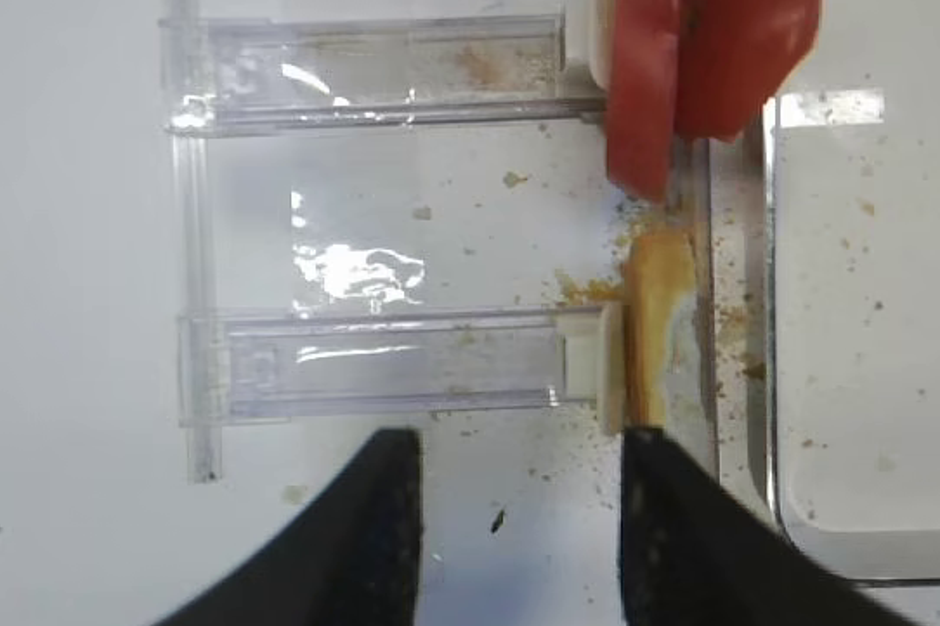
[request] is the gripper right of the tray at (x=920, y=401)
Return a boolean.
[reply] False
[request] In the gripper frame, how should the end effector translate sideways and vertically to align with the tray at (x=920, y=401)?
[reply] 14.1cm right; 7.3cm down
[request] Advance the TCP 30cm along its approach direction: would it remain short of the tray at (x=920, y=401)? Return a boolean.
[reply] False
